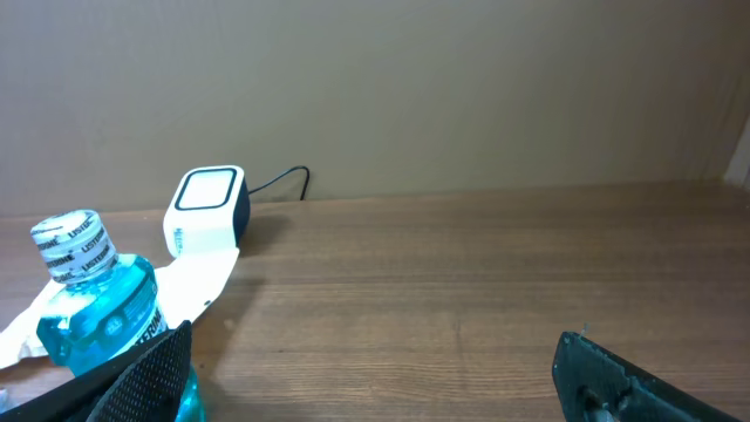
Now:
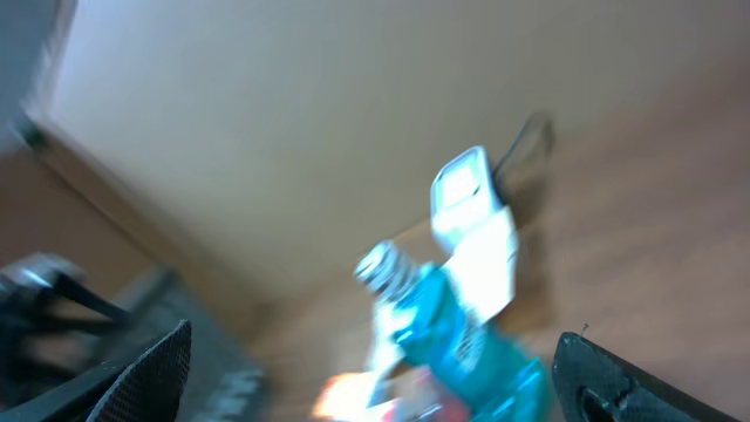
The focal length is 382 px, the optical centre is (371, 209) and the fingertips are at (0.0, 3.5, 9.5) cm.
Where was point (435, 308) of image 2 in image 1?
[118, 304]
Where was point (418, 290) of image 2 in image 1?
[106, 278]
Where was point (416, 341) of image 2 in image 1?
[73, 336]
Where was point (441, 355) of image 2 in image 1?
[96, 360]
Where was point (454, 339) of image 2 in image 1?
[122, 344]
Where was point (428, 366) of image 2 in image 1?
[69, 371]
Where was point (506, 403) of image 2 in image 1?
out of view
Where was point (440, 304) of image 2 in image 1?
[123, 301]
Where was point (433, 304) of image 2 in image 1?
[118, 298]
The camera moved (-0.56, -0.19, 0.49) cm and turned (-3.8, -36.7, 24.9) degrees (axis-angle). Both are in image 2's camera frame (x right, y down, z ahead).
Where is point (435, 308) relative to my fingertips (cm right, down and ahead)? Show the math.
In image 1: (118, 304)
Lens distortion: small
With the camera's turn undone = (118, 304) rotated by (3.8, 36.7, -24.9) degrees = (434, 300)
Disparity in y = 300 - 308 = -8 px, too small to triangulate
Estimated depth: about 24.9 cm
Right of the camera = (x - centre x) * depth / focal length = (435 - 371) * 24.9 / 382 = 4.2 cm
Down from the camera = (y - centre y) * depth / focal length = (308 - 209) * 24.9 / 382 = 6.5 cm
From the fingertips = (right, down, depth) - fingertips = (4.2, 6.5, 24.9) - (0.0, 3.5, 9.5) = (4.2, 3.0, 15.4) cm
Between the fingers? no
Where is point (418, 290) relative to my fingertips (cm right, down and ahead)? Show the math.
In image 1: (106, 278)
Lens distortion: small
With the camera's turn undone = (106, 278) rotated by (3.8, 36.7, -24.9) degrees = (416, 282)
Disparity in y = 282 - 290 = -8 px, too small to triangulate
Estimated depth: about 25.6 cm
Right of the camera = (x - centre x) * depth / focal length = (418 - 371) * 25.6 / 382 = 3.1 cm
Down from the camera = (y - centre y) * depth / focal length = (290 - 209) * 25.6 / 382 = 5.4 cm
From the fingertips = (right, down, depth) - fingertips = (3.1, 5.4, 25.6) - (0.0, 3.5, 9.5) = (3.1, 1.9, 16.1) cm
Between the fingers? no
